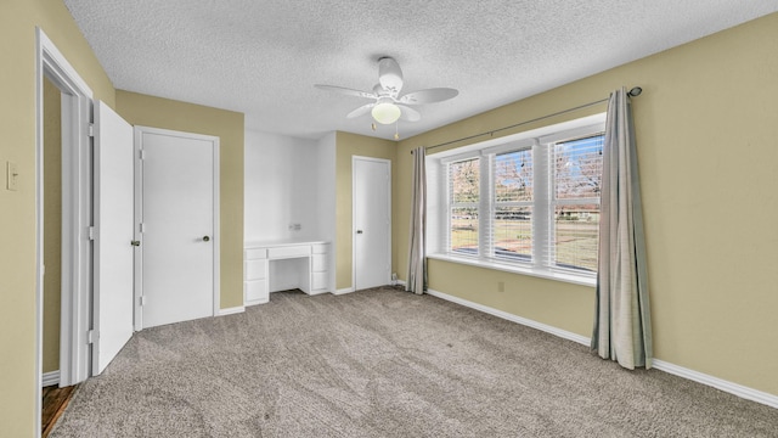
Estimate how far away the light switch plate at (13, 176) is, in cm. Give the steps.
Opposite edges: (12, 162), (12, 191)
Physical size: about 12.4 cm
Size in pixels = 191 - 162 = 29 px
Focal length: about 310 px
Distance from the camera = focal length * physical size / size in pixels = 310 * 12.4 / 29 = 132.6 cm
